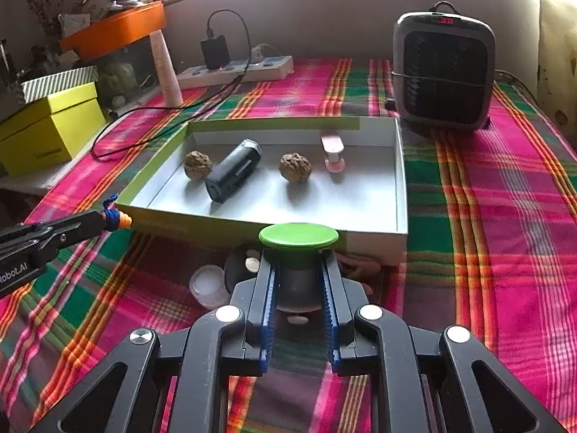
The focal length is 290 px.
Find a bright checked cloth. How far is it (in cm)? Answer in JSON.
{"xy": [518, 252], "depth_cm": 16.8}
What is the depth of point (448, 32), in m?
0.234
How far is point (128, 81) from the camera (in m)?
0.559
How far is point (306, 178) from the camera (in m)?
0.256
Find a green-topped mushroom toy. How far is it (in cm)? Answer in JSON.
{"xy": [298, 242], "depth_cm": 11.0}
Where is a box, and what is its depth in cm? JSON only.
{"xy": [55, 126], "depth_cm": 36.3}
